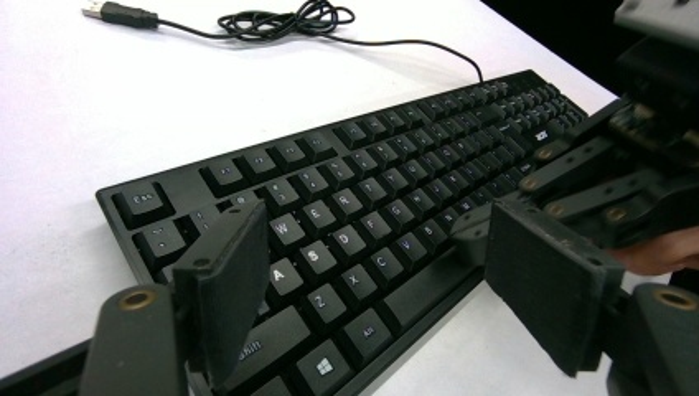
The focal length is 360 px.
Jaw opening for the space bar?
Answer: Approximately 1.6cm.
Tell me the distance from the viewpoint to the space bar.
Answer: Approximately 16.5cm.
